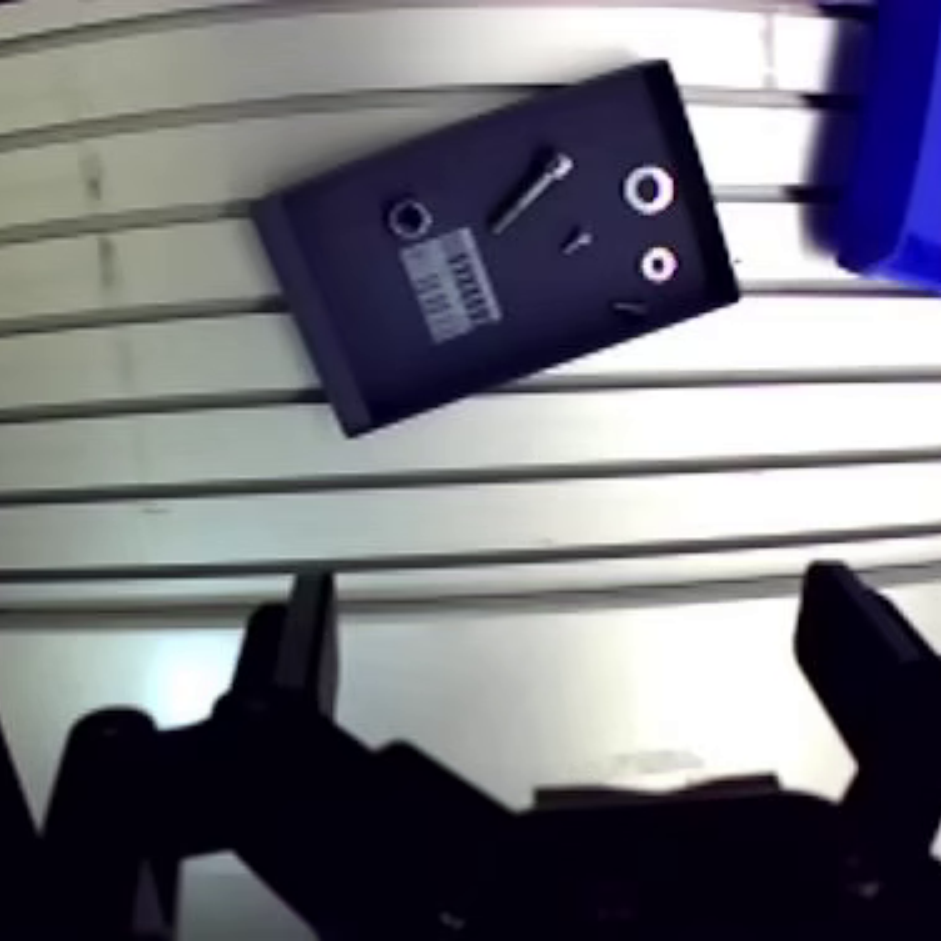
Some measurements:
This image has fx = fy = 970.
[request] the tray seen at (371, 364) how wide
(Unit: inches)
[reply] Approximately 5.1 in.
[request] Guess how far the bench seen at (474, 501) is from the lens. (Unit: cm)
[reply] Somewhere near 52.3 cm.
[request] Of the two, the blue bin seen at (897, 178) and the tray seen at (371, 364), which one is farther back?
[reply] The tray is further.
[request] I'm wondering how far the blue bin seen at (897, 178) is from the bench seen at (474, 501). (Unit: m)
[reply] Somewhere around 0.279 m.
